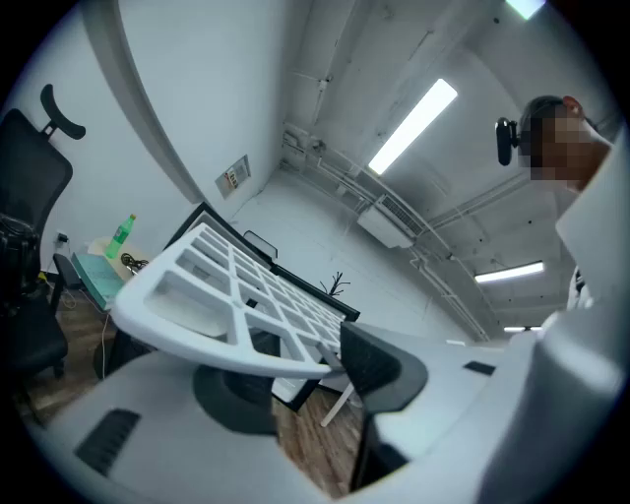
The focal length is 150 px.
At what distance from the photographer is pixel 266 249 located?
61.3 cm

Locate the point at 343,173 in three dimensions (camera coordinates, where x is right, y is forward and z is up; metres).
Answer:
(0.449, 2.185, 1.220)

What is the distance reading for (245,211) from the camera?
2.289 metres

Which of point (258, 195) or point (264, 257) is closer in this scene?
point (264, 257)

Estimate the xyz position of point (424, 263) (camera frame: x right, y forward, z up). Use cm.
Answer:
(209.6, 245.0, -24.8)

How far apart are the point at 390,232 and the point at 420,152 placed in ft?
4.316

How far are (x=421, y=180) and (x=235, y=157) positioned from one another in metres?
2.299

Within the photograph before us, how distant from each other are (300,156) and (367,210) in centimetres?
142.6

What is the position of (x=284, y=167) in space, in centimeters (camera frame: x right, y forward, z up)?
(-57.1, 260.6, 158.6)

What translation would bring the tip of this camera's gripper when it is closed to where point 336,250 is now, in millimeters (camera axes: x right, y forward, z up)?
(351, 2361, 50)

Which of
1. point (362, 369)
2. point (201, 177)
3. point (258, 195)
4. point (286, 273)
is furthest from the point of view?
point (258, 195)

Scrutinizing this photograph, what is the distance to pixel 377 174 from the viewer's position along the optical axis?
1.835m

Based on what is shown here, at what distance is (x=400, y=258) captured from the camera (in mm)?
2751

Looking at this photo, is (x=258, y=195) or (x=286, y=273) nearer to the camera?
(x=286, y=273)

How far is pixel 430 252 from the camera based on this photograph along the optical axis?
235.4cm

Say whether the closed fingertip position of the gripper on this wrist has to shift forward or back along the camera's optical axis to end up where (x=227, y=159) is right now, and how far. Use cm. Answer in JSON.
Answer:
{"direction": "forward", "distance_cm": 126.8}

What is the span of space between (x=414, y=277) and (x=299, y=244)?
2.449m

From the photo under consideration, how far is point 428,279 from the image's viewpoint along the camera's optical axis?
254.5 centimetres

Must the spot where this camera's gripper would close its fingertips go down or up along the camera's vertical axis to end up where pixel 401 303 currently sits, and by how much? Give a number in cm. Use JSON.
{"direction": "down", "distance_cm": 96.9}

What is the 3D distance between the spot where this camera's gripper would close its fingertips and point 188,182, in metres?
1.859

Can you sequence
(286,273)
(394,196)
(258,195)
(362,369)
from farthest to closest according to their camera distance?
1. (258,195)
2. (394,196)
3. (286,273)
4. (362,369)

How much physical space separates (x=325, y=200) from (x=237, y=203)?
1.522 metres

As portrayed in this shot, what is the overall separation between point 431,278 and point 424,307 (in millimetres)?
666

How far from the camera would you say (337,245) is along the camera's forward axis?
8.190 ft

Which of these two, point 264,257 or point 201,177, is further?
point 201,177

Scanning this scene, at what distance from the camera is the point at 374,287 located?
97.10 inches

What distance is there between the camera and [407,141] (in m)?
1.078
